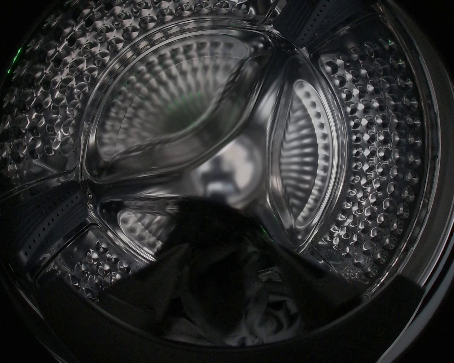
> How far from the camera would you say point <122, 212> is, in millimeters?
Approx. 170 mm
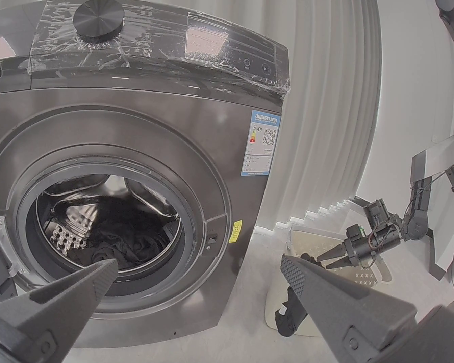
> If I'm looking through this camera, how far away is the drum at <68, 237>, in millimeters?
Approx. 397 mm
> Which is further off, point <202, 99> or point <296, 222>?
Point <296, 222>
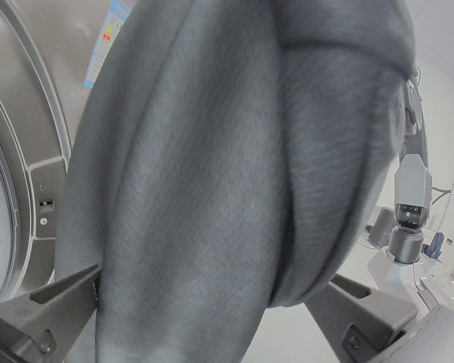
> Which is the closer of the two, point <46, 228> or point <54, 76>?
Point <54, 76>
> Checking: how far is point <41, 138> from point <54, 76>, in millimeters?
Approx. 62 mm
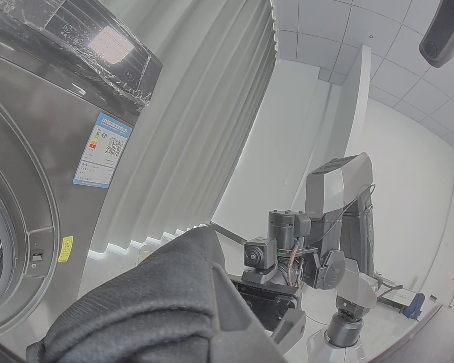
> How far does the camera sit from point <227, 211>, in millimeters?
Approx. 2554 mm
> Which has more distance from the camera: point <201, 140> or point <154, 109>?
Point <201, 140>
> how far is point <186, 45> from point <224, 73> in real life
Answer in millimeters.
Approx. 493 mm
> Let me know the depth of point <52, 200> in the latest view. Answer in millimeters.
Approx. 166 mm
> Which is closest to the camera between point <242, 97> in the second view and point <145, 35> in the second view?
Point <145, 35> in the second view
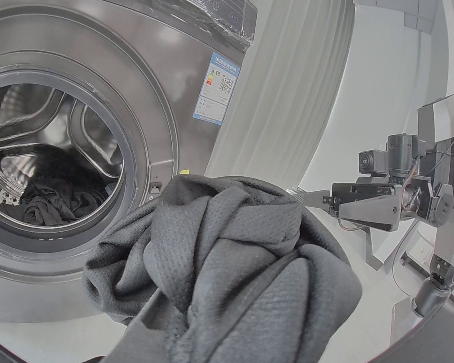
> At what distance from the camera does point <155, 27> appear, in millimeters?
Approx. 159 mm
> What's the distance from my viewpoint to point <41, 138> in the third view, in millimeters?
Approx. 108 mm
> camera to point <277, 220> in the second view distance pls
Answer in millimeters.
Approx. 1190 mm
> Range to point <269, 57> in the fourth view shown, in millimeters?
Approx. 2115 mm
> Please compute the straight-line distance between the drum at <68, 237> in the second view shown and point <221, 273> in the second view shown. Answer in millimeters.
Approx. 480 mm
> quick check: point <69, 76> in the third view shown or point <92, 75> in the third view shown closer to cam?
Point <69, 76> in the third view shown
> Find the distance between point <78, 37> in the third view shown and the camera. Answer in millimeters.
Approx. 96 mm
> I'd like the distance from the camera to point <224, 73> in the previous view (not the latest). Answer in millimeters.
Approx. 1217 mm
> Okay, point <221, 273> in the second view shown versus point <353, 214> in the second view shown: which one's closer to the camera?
Point <221, 273> in the second view shown
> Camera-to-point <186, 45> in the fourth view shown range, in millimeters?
Approx. 775 mm
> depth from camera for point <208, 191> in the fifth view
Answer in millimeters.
Approx. 100 mm
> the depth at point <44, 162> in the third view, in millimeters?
Approx. 118 mm
